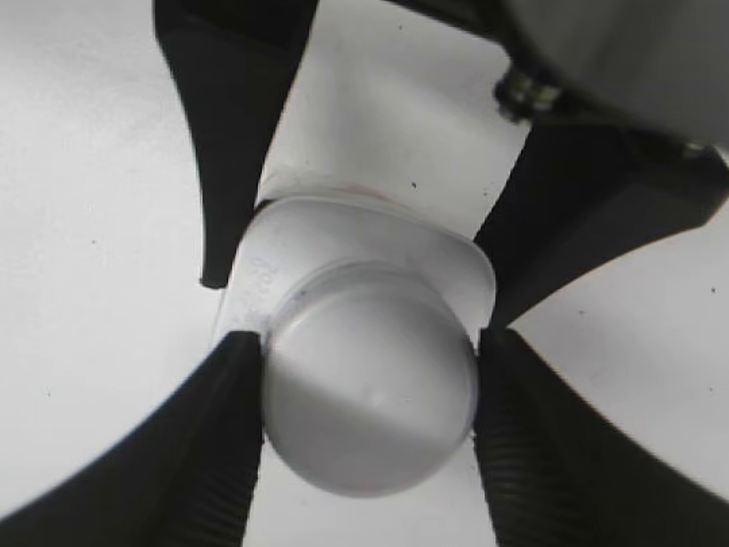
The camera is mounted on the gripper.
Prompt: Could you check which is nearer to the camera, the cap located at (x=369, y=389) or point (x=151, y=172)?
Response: The cap located at (x=369, y=389), I think.

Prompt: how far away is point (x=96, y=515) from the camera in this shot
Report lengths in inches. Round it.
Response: Point (x=96, y=515) sits about 3 in away.

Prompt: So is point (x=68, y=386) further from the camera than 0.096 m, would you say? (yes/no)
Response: Yes

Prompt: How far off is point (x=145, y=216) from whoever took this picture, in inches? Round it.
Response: 9 in.

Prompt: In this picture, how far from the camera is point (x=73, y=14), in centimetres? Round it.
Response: 21 cm from the camera.

